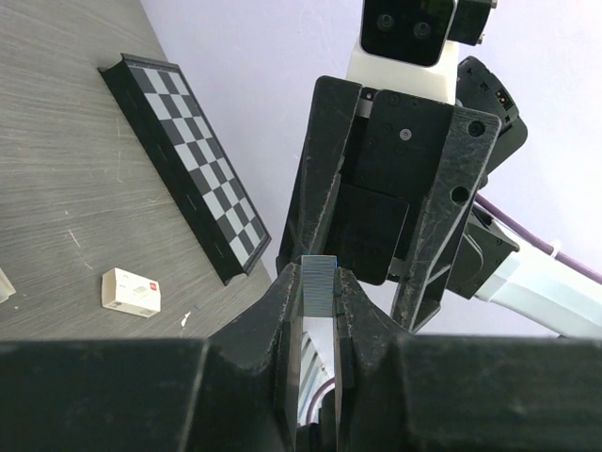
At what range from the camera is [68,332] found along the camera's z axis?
314 millimetres

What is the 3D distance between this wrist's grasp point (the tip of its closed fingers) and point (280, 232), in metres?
0.603

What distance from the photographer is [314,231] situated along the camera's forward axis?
0.568 ft

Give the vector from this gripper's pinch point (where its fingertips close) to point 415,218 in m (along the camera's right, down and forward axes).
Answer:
(0.054, -0.022, 0.059)

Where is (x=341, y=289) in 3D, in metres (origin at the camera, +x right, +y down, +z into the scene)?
(0.012, 0.018, 0.116)

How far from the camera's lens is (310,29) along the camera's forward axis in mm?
692

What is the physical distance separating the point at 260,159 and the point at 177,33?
0.269 m

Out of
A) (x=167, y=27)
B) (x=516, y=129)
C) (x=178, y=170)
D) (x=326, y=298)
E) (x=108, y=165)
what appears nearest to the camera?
(x=326, y=298)

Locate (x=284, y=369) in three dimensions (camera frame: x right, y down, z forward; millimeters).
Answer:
(-3, 28, 80)

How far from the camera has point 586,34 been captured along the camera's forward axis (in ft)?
1.987

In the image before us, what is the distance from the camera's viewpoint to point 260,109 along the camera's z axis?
728mm

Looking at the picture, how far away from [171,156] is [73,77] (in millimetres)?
132

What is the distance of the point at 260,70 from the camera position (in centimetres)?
71.8

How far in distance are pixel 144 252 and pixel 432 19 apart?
36.2 cm

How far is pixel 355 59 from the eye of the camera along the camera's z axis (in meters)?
0.210

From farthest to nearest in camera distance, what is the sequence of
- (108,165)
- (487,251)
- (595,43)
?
(595,43) > (108,165) > (487,251)

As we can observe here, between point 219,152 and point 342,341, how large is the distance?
604 millimetres

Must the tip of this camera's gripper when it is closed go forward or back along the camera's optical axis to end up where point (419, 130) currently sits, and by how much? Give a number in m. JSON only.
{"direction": "forward", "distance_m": 0.047}

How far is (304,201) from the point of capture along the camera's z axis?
0.179 m

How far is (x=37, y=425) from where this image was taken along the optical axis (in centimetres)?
3.1

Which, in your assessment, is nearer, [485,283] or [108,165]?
[485,283]

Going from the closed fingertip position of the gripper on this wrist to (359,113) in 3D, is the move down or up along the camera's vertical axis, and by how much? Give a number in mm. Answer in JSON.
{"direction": "up", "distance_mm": 75}

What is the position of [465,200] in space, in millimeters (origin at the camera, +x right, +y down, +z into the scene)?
(73, -12, 177)

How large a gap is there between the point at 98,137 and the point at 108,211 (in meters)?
0.092

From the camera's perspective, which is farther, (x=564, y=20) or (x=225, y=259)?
(x=564, y=20)

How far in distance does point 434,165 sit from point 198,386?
7.24 inches

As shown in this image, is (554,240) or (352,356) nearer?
(352,356)
